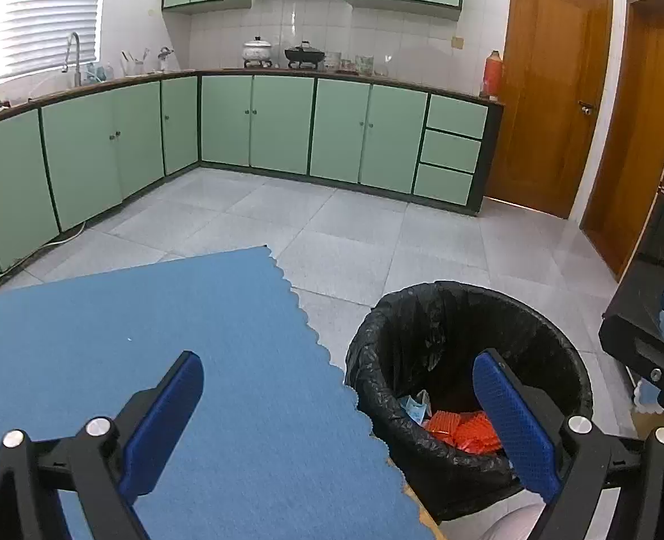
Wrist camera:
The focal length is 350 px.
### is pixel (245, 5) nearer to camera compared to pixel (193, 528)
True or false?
false

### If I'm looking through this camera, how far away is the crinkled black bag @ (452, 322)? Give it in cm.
56 centimetres

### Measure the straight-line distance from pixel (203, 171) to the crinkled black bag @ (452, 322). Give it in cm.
234 centimetres

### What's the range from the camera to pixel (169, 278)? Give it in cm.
52 centimetres

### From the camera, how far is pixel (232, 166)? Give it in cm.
242 centimetres

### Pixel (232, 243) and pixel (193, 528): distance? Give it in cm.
145 centimetres

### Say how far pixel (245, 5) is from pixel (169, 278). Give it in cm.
268 centimetres

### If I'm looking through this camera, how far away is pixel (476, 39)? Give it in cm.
191 centimetres

